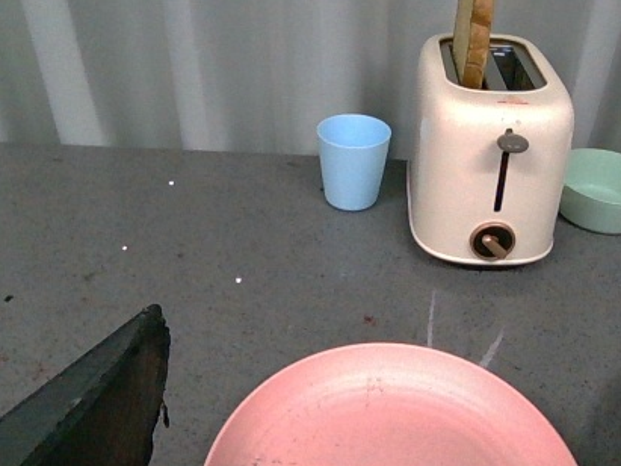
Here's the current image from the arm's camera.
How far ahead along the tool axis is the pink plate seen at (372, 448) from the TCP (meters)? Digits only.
0.19
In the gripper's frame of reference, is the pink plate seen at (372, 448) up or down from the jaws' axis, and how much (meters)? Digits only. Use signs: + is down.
0.28
